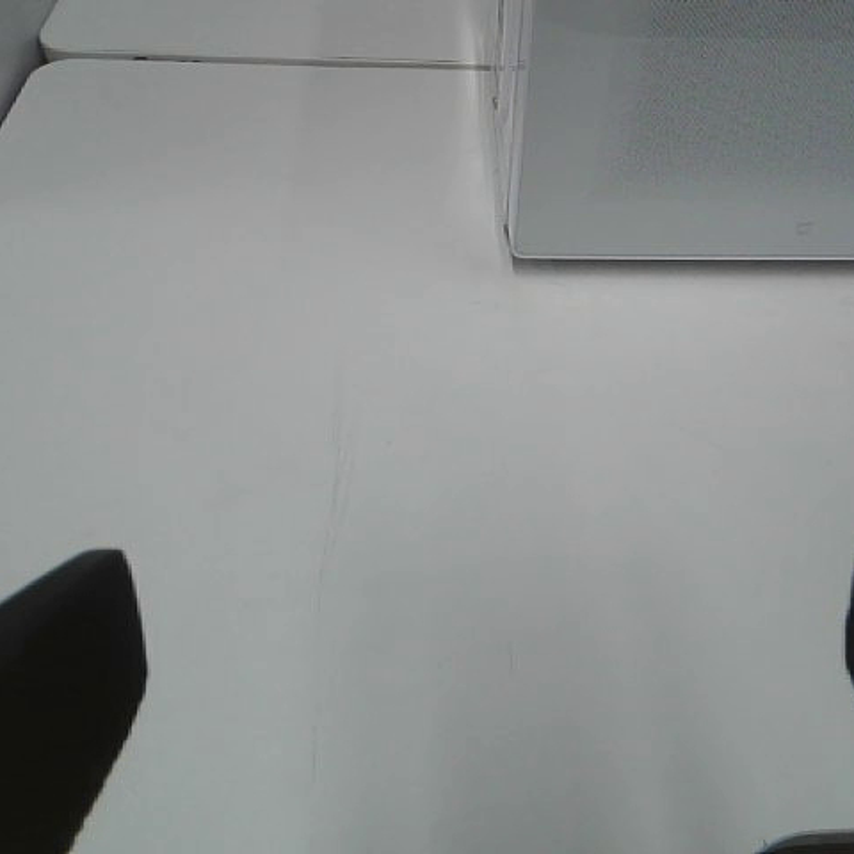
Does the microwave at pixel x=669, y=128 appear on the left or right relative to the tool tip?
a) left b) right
b
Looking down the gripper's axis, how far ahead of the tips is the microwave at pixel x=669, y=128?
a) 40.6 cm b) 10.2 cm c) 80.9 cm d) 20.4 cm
a
